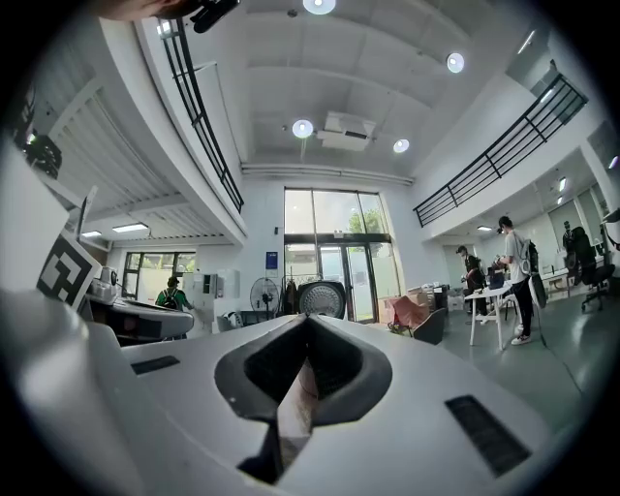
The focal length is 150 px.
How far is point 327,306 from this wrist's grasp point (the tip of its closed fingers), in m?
0.70

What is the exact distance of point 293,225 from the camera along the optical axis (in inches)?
165.35

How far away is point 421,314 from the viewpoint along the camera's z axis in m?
2.28

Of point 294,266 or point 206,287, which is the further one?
point 294,266

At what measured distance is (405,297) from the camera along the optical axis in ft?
7.67

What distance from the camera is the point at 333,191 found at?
4.80 m

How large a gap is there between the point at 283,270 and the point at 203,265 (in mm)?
2081

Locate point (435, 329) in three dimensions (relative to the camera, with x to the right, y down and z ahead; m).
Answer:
(1.149, 0.780, 0.981)

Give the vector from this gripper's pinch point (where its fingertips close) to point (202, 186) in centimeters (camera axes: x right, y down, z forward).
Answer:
(-146.6, -85.7, 157.3)

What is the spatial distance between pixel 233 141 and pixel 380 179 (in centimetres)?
470.6

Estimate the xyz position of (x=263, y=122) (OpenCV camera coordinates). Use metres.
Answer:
(-1.322, -3.528, 3.399)

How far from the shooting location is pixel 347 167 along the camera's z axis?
4584mm

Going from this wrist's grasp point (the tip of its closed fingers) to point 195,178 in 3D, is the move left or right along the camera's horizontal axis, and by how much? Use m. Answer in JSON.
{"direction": "left", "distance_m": 1.444}

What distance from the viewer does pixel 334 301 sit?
745 mm

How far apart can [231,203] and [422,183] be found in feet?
18.99

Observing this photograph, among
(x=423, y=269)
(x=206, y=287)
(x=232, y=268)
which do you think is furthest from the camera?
(x=423, y=269)

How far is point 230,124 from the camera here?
8.830 ft

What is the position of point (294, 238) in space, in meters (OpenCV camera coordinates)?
(-0.444, -0.168, 4.076)

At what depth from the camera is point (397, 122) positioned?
11.139 ft

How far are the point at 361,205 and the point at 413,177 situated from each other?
7.937 ft

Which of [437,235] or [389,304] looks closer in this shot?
[389,304]

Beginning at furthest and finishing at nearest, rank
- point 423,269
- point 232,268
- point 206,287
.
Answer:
point 423,269 → point 232,268 → point 206,287

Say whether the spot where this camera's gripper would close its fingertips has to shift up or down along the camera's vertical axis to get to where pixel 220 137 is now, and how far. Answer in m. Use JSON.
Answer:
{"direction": "up", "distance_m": 2.307}

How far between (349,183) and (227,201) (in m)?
3.81

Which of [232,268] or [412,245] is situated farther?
[412,245]

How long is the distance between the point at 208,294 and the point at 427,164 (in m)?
7.30

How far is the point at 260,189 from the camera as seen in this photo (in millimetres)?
4162
